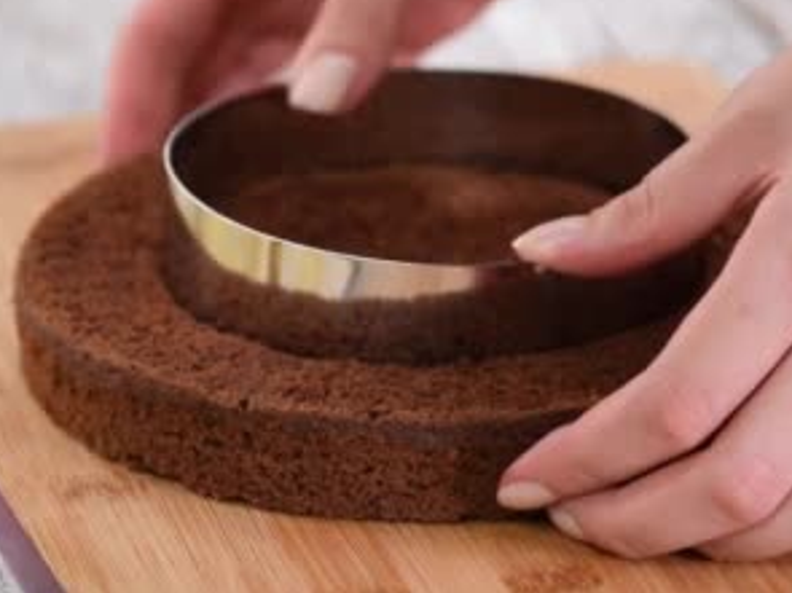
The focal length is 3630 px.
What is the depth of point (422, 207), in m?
0.930
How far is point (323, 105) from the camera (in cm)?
93.2
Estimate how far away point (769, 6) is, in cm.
121.5
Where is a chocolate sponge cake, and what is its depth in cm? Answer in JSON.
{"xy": [269, 390], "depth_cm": 84.1}
